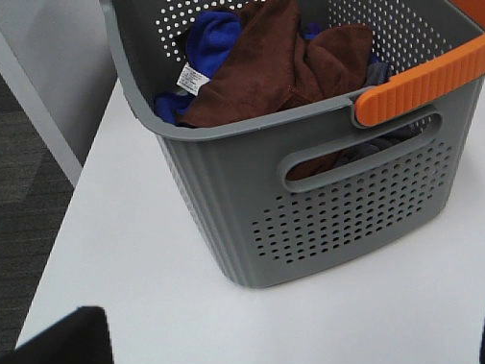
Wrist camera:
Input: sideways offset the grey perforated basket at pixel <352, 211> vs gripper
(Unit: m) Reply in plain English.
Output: The lateral move that lines the hand up with the grey perforated basket at pixel <352, 211> is 0.051 metres right.
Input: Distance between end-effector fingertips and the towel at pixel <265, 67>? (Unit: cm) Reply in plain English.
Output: The gap from the gripper tips to the towel at pixel <265, 67> is around 42.2 centimetres.
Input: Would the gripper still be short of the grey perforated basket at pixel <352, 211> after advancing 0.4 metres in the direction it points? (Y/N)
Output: N
